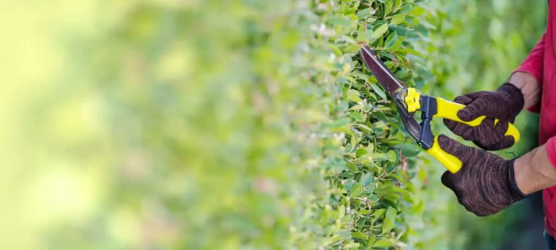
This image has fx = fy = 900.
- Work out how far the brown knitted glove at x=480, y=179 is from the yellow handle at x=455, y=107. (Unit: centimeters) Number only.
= 15
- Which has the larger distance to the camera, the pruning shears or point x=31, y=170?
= pruning shears
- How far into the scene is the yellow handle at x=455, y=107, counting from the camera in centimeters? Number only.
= 162
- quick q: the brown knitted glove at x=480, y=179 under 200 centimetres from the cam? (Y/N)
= Y
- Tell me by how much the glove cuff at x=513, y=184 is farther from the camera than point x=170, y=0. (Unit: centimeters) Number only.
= 41
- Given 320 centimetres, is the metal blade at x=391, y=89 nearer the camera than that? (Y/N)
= Y
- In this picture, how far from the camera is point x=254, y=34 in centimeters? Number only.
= 126
